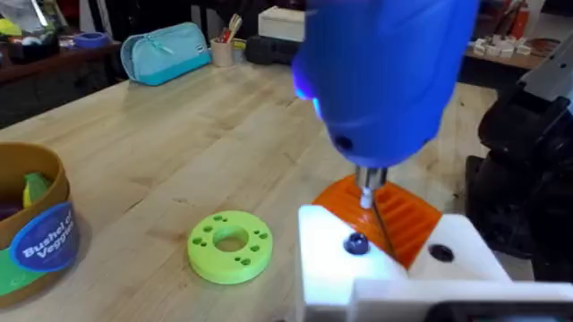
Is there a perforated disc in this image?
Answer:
Yes.
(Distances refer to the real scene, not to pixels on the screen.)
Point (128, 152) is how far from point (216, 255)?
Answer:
11.4 inches.
